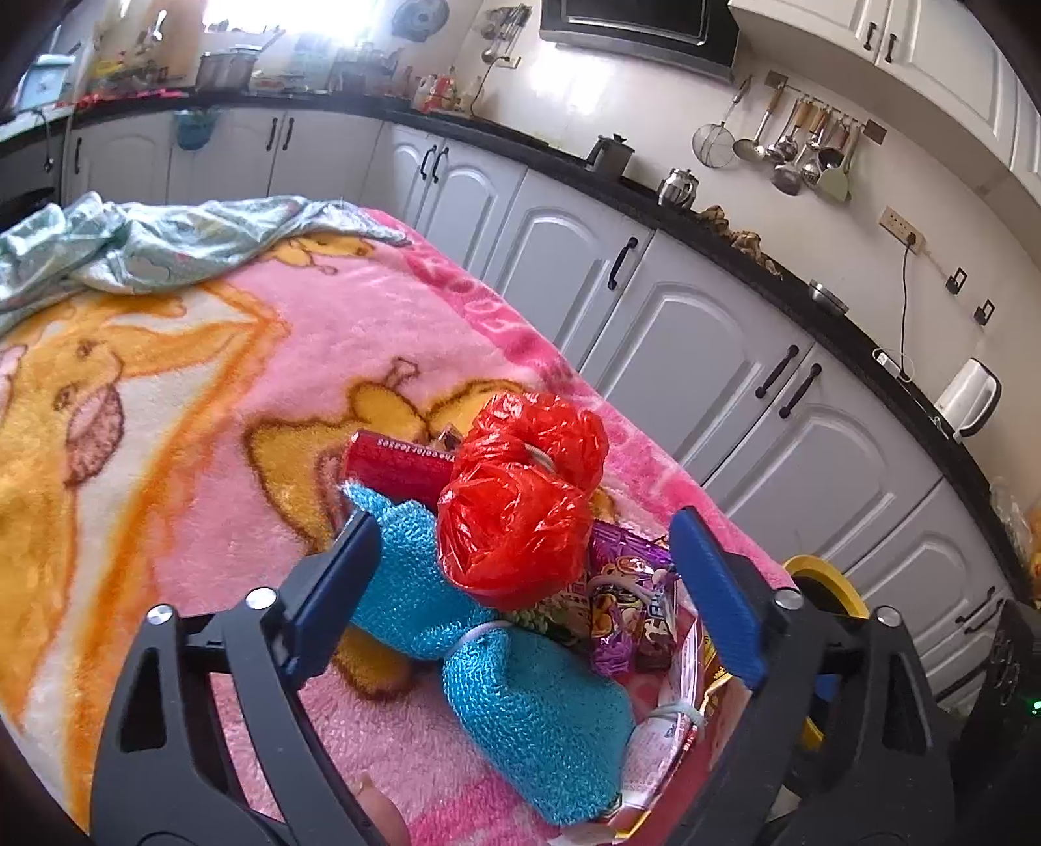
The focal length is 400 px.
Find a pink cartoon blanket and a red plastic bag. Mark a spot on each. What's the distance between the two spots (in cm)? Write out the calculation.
Pink cartoon blanket: pixel (175, 436), depth ≈ 16.0 cm
Red plastic bag: pixel (514, 518), depth ≈ 11.2 cm
Difference in the image plane ≈ 19.0 cm
Depth difference = 16.0 − 11.2 = 4.8 cm
Distance = √(difference in the image plane² + depth difference²) = √(19.0² + 4.8²) = 19.6 cm
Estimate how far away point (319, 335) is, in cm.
27.5
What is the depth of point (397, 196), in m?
1.260
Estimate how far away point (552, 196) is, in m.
0.871
